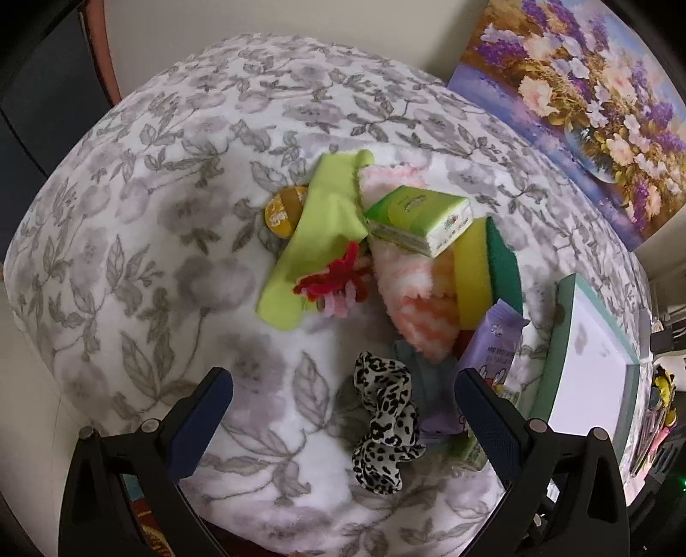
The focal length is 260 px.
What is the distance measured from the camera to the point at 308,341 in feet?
0.61

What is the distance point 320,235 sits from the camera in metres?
0.19

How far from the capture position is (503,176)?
0.869 ft

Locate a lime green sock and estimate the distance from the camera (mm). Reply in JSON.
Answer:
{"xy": [319, 239], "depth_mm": 189}

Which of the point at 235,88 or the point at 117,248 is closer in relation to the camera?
the point at 117,248

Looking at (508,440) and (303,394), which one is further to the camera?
(303,394)

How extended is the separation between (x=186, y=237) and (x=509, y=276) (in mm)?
258

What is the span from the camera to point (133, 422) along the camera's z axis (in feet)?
0.46

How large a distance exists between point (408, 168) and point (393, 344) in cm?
17.3

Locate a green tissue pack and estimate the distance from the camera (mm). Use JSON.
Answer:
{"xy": [418, 218], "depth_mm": 150}

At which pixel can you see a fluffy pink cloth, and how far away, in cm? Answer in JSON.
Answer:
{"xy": [413, 295], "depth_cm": 14.3}

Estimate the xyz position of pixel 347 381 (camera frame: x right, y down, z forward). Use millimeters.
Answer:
(4, 62, 181)

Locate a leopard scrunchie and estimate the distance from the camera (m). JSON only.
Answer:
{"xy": [386, 421], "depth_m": 0.126}

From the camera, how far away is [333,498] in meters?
0.15

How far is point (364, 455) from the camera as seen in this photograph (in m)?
0.14

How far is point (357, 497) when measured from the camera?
0.15 meters

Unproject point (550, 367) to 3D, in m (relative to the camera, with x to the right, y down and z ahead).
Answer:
(0.212, 0.074, 0.197)

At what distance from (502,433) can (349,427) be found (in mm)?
126

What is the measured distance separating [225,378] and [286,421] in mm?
86

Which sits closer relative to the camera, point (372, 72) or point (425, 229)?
point (425, 229)

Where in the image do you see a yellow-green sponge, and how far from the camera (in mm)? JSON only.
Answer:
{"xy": [489, 267], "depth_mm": 141}

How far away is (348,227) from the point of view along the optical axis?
0.20 meters
